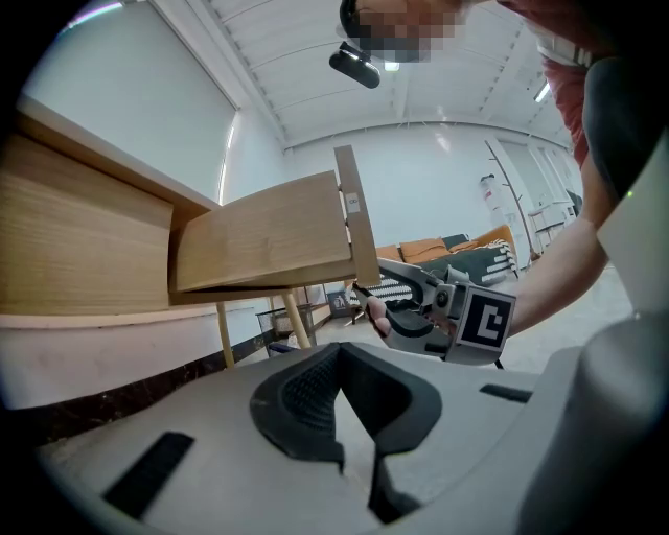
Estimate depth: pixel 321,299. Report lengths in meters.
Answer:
1.86
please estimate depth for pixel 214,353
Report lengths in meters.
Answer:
0.62
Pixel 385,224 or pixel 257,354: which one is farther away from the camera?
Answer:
pixel 385,224
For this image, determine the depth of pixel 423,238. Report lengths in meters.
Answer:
1.88
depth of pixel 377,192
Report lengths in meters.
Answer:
2.05
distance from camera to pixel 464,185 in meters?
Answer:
1.86
